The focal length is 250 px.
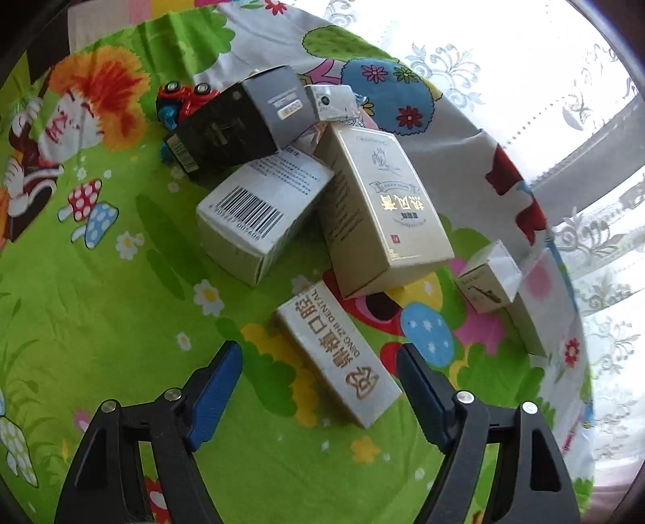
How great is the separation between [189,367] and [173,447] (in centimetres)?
6.6

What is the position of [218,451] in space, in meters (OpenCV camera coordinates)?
(-0.050, 0.088, 0.097)

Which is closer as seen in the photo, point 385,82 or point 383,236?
point 383,236

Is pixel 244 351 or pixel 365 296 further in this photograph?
pixel 365 296

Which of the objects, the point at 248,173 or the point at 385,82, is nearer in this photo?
the point at 248,173

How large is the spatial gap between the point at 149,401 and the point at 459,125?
1.029ft

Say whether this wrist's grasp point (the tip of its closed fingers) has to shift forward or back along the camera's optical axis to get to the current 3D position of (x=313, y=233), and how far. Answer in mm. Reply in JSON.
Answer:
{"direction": "forward", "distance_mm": 25}

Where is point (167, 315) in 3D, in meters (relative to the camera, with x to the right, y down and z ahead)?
(-0.079, 0.019, 0.112)

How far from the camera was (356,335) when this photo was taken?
0.125 meters

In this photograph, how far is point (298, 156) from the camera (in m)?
0.122

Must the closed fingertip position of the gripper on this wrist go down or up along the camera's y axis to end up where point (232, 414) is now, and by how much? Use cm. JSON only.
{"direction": "down", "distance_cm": 3.4}

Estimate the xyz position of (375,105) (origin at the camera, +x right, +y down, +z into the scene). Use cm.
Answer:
(5.3, -15.7, 18.1)

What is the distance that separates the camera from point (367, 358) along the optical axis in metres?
0.122

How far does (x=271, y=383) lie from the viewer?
119 millimetres

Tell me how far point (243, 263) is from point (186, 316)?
44 mm

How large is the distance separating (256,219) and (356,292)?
65 millimetres

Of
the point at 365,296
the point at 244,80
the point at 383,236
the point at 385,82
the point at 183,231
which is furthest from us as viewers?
the point at 385,82

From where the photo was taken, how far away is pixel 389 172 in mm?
125

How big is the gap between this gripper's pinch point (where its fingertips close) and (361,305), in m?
0.038

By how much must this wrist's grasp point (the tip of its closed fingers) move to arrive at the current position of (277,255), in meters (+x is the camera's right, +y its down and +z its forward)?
(-0.021, -0.047, 0.002)

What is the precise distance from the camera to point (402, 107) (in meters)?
0.179

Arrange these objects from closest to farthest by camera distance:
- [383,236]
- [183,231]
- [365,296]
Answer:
[383,236] → [183,231] → [365,296]

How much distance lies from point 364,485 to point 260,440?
7.2 cm

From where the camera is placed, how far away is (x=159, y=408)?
6.1 centimetres

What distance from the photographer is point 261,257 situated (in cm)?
9.8

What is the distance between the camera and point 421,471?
122 millimetres
